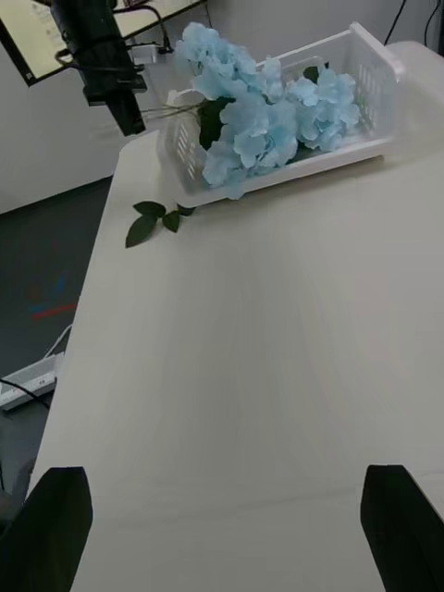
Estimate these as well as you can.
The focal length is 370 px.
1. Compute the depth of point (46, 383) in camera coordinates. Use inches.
Its depth is about 57.0 inches.
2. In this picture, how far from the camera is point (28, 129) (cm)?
It's about 231.4 centimeters away.
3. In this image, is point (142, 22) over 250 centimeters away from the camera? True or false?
False
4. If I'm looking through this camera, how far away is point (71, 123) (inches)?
Approximately 91.2 inches.
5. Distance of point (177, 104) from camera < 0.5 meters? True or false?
False
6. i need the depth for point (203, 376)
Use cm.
41.2 centimeters or so.
